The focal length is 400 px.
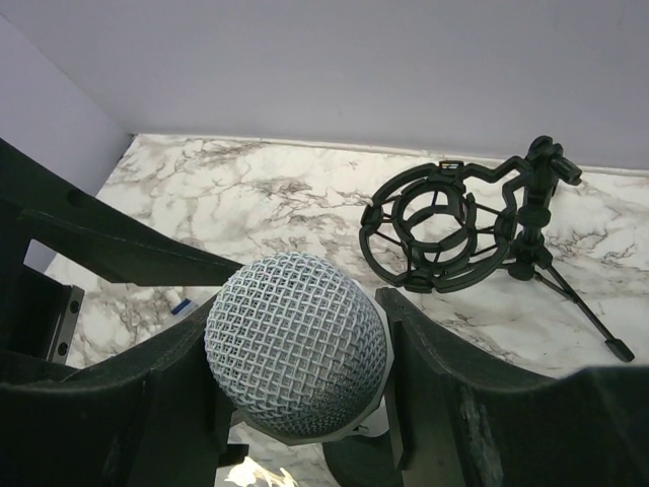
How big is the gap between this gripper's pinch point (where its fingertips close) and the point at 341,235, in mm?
362

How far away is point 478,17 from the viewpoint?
0.35m

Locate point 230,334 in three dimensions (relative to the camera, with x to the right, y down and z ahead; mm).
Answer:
(-23, 21, 95)

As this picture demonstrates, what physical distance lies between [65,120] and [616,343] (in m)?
0.87

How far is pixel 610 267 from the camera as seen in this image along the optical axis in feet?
1.26

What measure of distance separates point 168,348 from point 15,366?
0.10m

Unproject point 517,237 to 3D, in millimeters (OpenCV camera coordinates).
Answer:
(172, -7, 358)

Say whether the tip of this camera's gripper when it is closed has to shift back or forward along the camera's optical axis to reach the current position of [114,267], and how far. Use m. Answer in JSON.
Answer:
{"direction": "forward", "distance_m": 0.026}

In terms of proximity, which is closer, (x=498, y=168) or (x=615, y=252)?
(x=498, y=168)

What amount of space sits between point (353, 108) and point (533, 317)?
32.8 cm

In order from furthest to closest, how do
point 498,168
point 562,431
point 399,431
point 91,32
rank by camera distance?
point 91,32
point 498,168
point 399,431
point 562,431

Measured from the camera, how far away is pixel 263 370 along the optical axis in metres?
0.09

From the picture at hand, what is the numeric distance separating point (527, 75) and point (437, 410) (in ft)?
1.33

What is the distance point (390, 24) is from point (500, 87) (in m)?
0.13

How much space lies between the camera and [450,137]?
497 millimetres

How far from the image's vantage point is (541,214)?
0.941ft

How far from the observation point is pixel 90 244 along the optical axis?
0.16 m

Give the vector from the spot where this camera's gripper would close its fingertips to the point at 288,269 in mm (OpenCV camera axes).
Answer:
(-3, -14, -51)

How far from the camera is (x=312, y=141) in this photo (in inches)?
23.95

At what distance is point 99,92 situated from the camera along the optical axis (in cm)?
71.9

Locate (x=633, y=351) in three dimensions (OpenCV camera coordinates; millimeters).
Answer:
(269, 93, 346)

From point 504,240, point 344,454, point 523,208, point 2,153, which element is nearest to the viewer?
point 2,153

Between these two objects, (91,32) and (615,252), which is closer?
(615,252)

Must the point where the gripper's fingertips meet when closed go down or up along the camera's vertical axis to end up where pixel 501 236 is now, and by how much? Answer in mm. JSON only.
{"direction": "up", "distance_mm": 25}

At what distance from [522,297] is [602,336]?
0.07m

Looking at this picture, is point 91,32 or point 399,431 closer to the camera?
point 399,431

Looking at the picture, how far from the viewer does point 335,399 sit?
9.1 cm
